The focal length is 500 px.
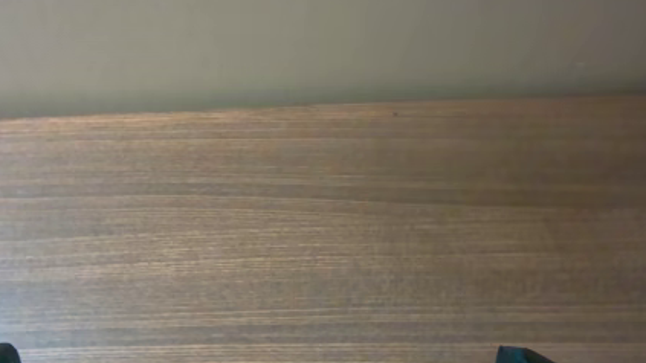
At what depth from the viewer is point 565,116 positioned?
0.519 meters

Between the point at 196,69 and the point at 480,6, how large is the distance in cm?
26.0

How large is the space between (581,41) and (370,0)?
219 mm

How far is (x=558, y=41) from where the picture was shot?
1.634ft

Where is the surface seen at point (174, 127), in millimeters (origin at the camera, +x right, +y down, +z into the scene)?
(-143, -52, 465)

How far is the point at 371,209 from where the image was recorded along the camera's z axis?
43.0 cm

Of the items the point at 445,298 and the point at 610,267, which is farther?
the point at 610,267

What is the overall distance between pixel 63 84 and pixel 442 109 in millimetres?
370

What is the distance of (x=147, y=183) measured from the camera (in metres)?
0.424

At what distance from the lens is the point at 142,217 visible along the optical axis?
1.322 ft

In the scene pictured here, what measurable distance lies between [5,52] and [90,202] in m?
0.156

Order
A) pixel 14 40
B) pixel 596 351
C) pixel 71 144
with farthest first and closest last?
pixel 71 144 → pixel 14 40 → pixel 596 351

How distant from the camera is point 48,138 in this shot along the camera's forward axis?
443mm

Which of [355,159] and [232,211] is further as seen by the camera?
[355,159]

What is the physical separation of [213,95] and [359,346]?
27.7 centimetres

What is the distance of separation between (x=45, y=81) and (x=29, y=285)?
19.8cm

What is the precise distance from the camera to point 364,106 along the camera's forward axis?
1.652 feet

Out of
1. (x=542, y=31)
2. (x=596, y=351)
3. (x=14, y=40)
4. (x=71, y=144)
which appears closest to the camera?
(x=596, y=351)

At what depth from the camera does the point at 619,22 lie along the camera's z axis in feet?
1.609

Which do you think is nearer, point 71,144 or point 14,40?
point 14,40

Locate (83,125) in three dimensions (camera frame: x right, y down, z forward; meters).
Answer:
(-0.232, -0.054, 0.456)

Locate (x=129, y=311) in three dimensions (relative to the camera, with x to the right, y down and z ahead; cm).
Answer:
(-14.5, 9.8, 35.3)

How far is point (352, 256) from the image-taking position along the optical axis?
0.400 m
